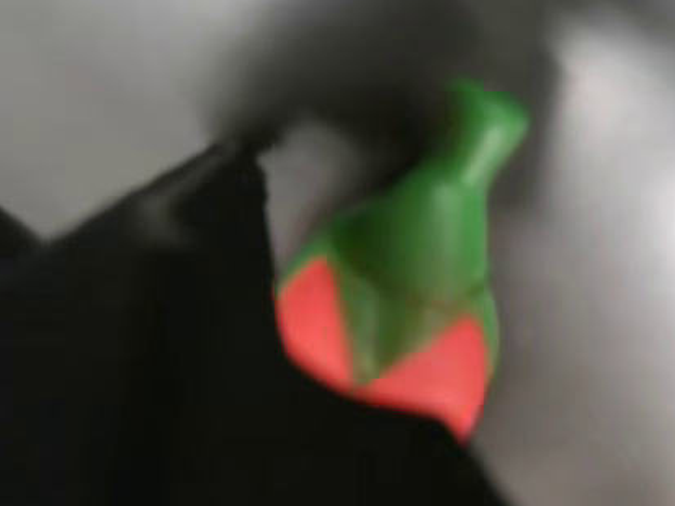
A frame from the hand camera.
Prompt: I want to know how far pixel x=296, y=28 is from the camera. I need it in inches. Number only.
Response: 4.2

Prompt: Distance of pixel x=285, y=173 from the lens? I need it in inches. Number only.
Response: 4.9

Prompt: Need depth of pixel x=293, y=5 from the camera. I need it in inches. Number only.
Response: 4.1

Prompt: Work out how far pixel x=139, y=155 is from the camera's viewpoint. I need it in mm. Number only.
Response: 126

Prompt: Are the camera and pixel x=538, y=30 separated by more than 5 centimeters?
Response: Yes

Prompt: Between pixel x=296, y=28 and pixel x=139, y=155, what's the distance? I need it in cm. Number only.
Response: 4.0

